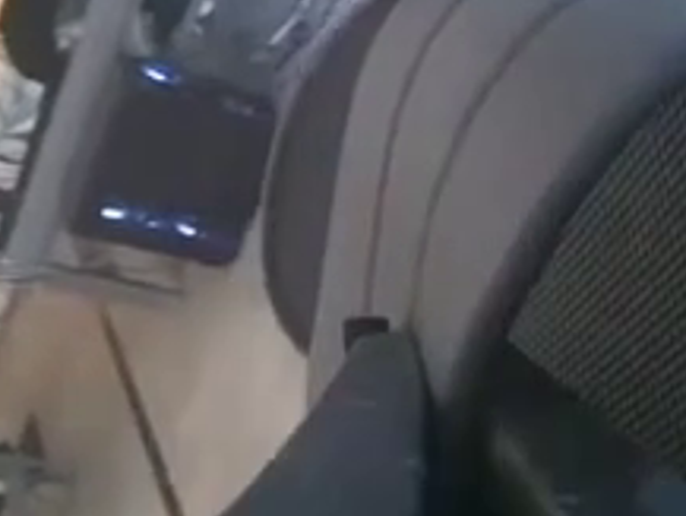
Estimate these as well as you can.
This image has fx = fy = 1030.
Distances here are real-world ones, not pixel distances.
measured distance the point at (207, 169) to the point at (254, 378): 0.61m
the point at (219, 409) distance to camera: 2.94m
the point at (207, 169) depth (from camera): 2.92m
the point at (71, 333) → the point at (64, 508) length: 0.76m
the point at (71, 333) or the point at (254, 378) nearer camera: the point at (254, 378)
